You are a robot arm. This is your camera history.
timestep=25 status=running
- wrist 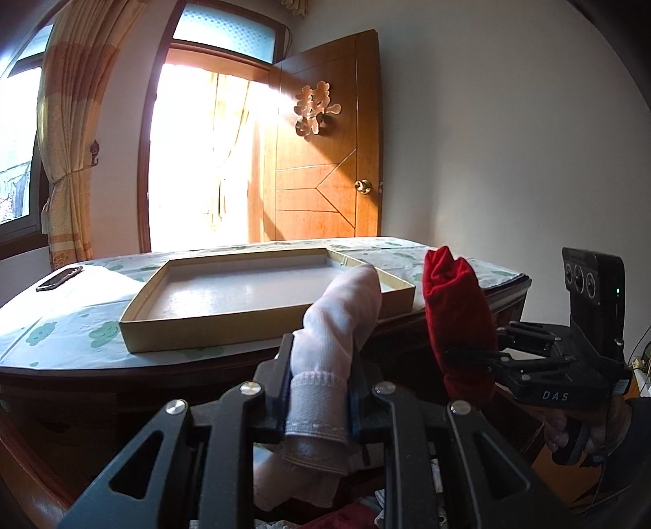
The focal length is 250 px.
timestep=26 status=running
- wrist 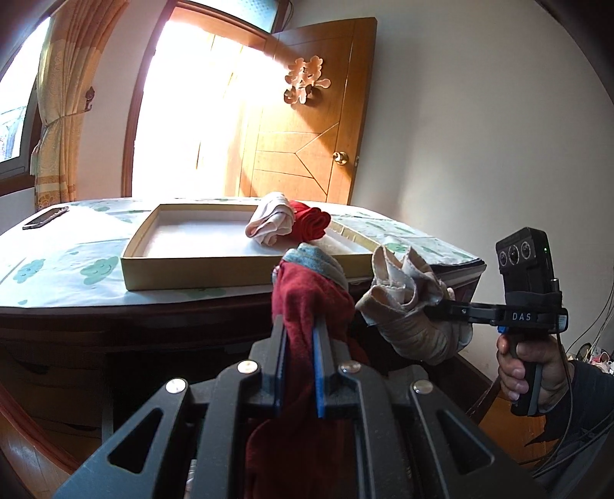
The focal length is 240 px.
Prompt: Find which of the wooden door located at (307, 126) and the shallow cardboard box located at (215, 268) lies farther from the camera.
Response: The wooden door

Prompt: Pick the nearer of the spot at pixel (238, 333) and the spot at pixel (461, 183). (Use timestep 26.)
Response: The spot at pixel (238, 333)

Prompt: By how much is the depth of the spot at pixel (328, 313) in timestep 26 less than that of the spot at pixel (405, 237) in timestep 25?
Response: 100.5 cm

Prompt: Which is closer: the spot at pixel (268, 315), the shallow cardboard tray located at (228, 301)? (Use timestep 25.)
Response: The spot at pixel (268, 315)

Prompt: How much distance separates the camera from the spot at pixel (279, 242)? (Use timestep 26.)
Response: Around 34.0 cm

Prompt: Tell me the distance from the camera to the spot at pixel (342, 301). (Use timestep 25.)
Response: Around 11.9 cm

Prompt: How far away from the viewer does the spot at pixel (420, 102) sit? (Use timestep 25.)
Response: Around 88.2 cm

